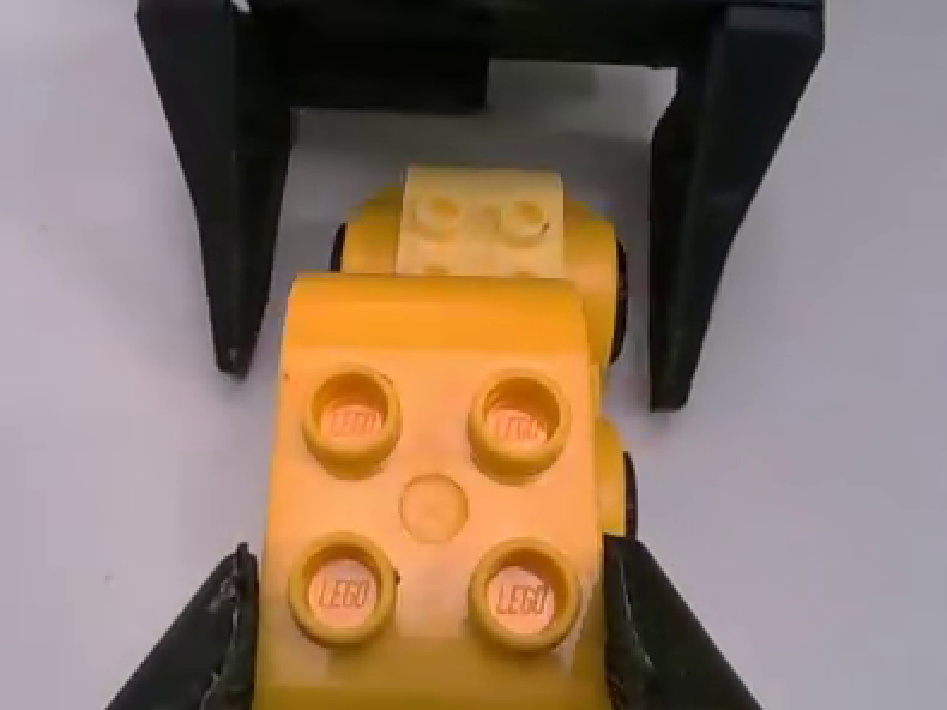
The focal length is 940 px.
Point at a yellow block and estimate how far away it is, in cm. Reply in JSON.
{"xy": [430, 701], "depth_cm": 8.1}
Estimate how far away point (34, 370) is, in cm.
21.2
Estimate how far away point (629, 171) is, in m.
0.240
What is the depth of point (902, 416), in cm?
20.0
